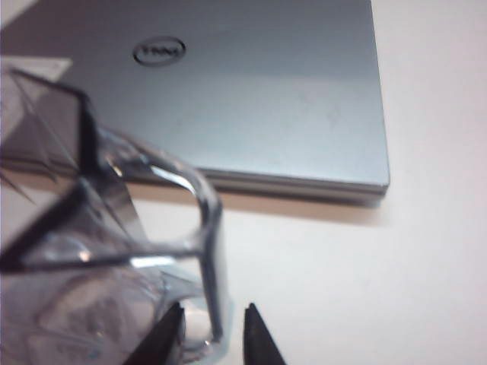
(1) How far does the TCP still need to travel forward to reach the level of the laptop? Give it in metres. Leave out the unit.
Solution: 0.16
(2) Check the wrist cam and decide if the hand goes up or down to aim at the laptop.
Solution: up
